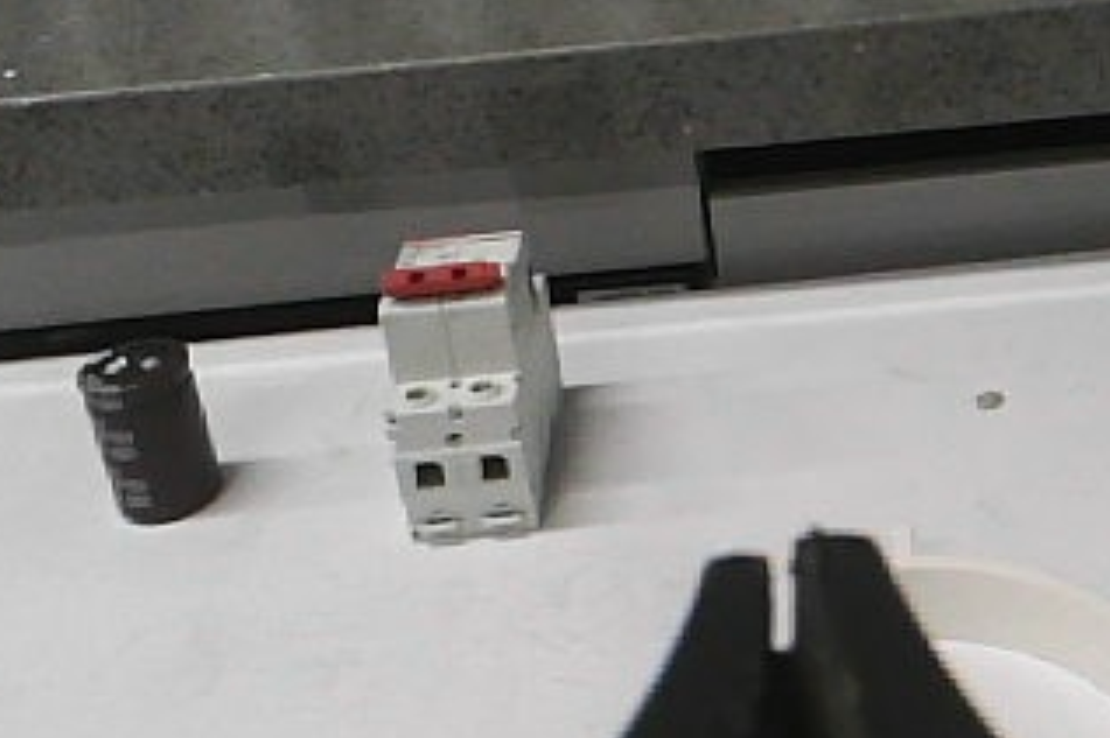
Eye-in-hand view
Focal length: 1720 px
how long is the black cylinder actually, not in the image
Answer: 2.1 in
